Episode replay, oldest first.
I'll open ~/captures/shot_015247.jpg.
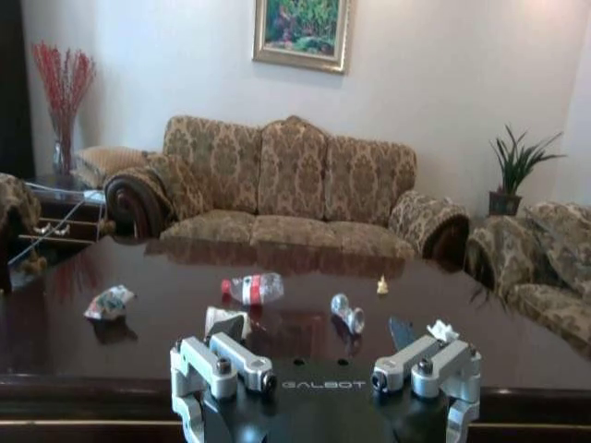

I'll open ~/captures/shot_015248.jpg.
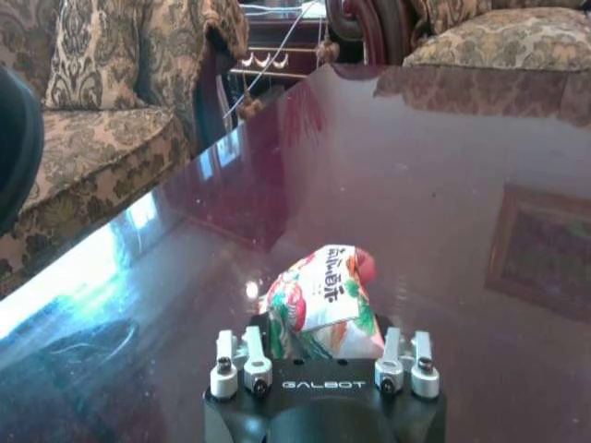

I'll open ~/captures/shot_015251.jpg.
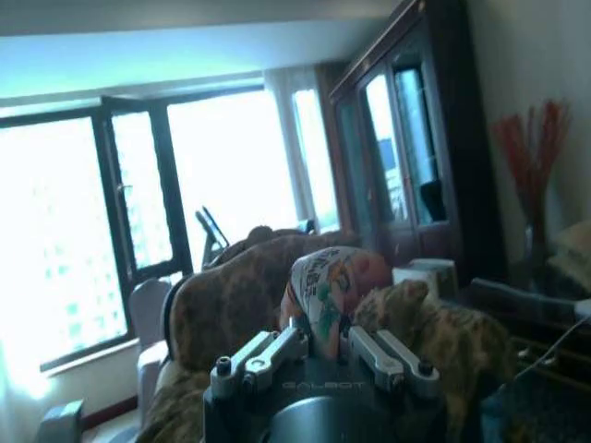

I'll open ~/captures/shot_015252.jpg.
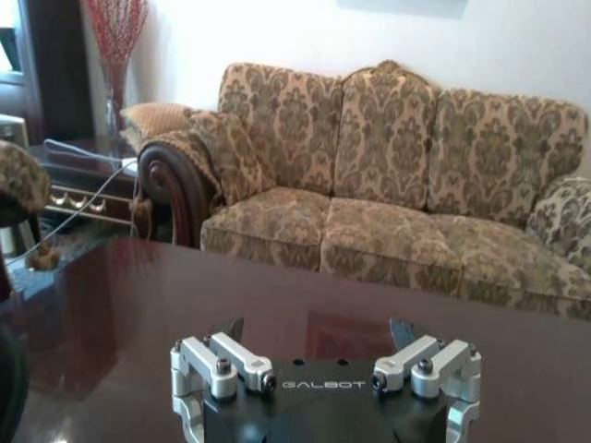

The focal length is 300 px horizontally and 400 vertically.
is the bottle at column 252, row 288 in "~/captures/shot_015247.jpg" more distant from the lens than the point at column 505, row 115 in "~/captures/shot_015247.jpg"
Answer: no
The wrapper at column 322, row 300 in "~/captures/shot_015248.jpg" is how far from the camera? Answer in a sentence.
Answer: The wrapper at column 322, row 300 in "~/captures/shot_015248.jpg" is at a depth of 0.16 m.
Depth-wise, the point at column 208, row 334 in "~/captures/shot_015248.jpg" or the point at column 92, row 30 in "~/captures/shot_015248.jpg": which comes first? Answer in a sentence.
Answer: In the depth comparison of the point at column 208, row 334 in "~/captures/shot_015248.jpg" and the point at column 92, row 30 in "~/captures/shot_015248.jpg", the closer one is the point at column 208, row 334 in "~/captures/shot_015248.jpg".
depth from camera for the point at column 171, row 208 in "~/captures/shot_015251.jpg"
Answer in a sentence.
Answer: The z-distance from the camera to the point at column 171, row 208 in "~/captures/shot_015251.jpg" is 3.48 m.
